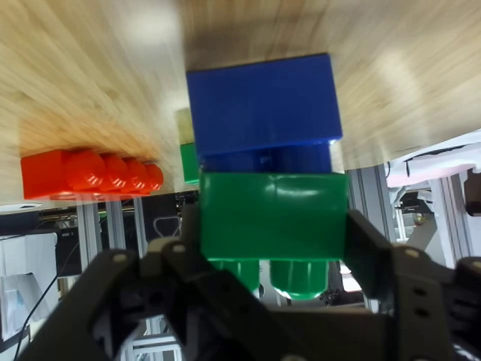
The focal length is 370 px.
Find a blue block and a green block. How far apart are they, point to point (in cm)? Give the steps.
Blue block: at (264, 103), depth ≈ 15.7 cm
Green block: at (289, 226), depth ≈ 14.9 cm
Offset in the image plane ≈ 5.2 cm
Depth offset = 15.7 - 14.9 = 0.8 cm
Total distance = √(offset in the image plane² + depth offset²) = √(5.2² + 0.8²) = 5.3 cm
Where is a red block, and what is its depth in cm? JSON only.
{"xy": [66, 176], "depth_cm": 26.3}
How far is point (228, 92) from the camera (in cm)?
15.8
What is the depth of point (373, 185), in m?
0.777
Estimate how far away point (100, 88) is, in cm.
16.4
